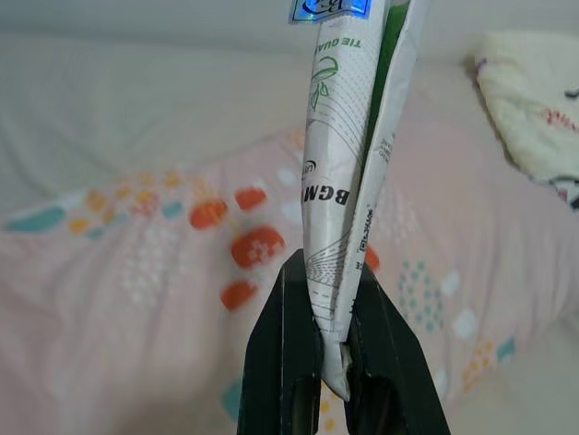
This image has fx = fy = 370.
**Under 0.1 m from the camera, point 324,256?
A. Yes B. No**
A.

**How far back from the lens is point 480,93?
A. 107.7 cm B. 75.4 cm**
B.

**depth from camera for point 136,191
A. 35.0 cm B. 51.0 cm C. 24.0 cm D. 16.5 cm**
A.

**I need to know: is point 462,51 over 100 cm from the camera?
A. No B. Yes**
A.

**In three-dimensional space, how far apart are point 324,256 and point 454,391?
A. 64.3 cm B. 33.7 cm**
B.

